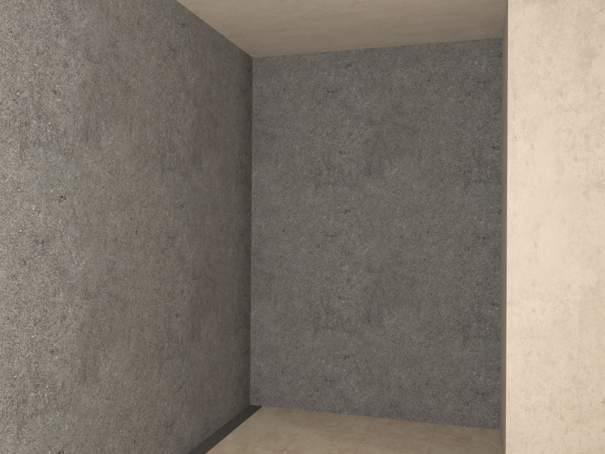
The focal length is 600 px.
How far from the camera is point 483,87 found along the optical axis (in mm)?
3887

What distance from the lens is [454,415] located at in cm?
394

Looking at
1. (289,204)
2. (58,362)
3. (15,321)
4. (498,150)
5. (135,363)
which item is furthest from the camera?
(289,204)

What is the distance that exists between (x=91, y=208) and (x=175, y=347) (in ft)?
3.43

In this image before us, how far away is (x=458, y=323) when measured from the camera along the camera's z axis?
12.9ft

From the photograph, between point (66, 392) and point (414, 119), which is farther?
point (414, 119)

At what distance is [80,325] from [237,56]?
227 cm

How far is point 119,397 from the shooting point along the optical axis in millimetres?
2738

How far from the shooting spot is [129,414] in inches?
111

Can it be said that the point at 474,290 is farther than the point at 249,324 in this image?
No

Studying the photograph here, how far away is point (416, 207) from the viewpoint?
4006 mm

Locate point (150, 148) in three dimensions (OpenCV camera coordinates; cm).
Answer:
(-76, -39, 298)

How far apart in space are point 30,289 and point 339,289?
234 centimetres

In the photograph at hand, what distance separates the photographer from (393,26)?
12.0ft

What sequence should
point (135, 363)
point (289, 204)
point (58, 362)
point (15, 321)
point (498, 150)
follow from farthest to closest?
point (289, 204) > point (498, 150) > point (135, 363) > point (58, 362) > point (15, 321)

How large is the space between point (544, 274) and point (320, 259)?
1579 millimetres

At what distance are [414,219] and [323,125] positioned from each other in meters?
0.90

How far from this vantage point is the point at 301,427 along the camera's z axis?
385 centimetres

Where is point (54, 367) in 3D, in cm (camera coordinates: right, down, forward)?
(-96, 54, 231)

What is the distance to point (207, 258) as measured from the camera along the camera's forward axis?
3622 millimetres

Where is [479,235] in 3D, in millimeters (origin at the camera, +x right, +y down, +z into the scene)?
(1140, 57, 3895)

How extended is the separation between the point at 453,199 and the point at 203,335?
181 centimetres

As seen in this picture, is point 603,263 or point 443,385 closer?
point 603,263
